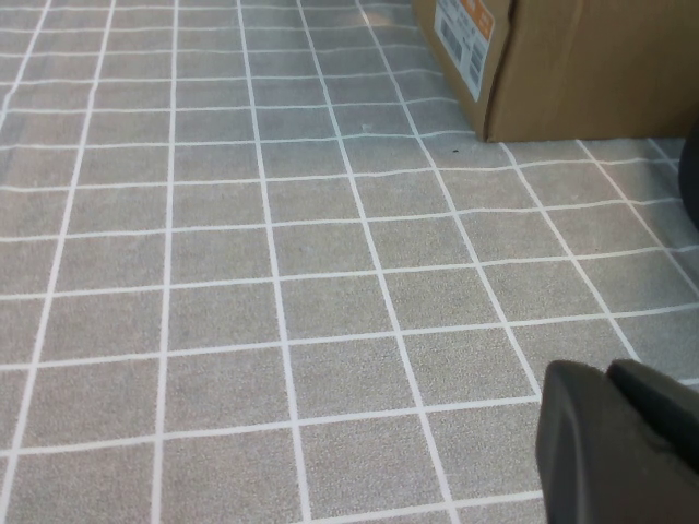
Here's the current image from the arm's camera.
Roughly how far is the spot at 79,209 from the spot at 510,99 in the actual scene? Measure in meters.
Roughly 0.243 meters
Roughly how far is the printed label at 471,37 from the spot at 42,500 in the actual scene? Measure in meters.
Roughly 0.332 meters
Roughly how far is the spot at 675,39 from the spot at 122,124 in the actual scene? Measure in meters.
Roughly 0.318 meters
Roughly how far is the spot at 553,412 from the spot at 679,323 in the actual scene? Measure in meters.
Roughly 0.228 meters
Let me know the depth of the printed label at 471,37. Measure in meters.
Roughly 0.400 meters
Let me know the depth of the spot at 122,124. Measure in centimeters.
Roughly 39.3 centimeters
